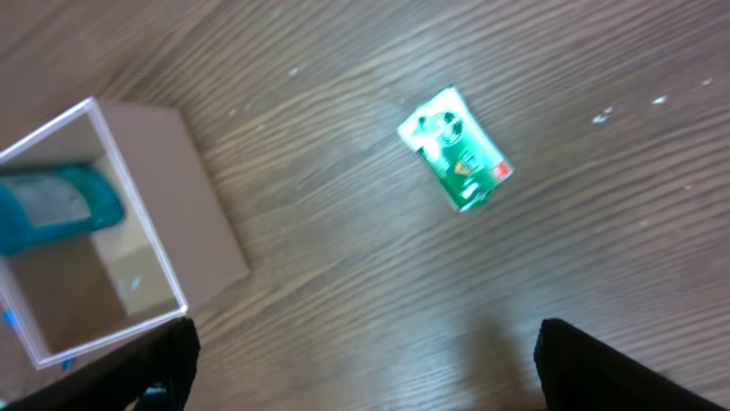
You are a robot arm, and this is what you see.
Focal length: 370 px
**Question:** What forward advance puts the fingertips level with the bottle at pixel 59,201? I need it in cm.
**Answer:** 25.5 centimetres

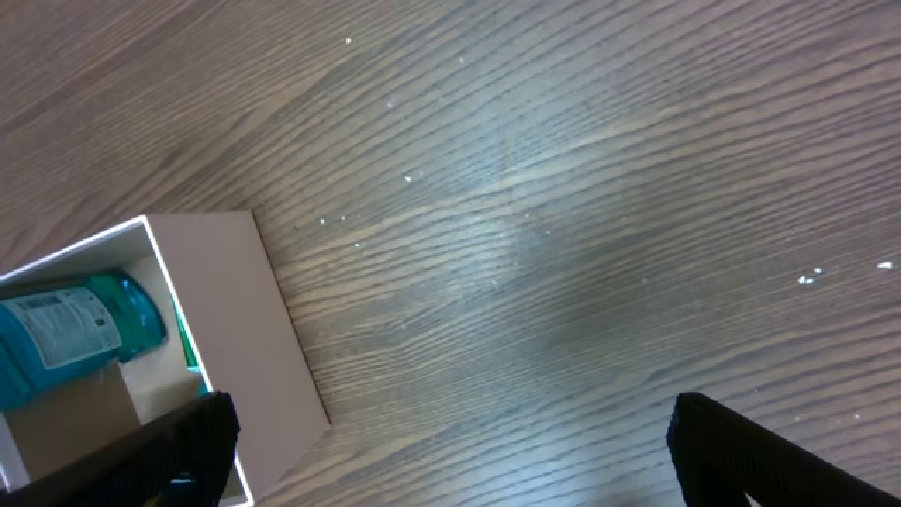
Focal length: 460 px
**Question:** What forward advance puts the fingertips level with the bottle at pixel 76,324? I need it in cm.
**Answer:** 20.4 centimetres

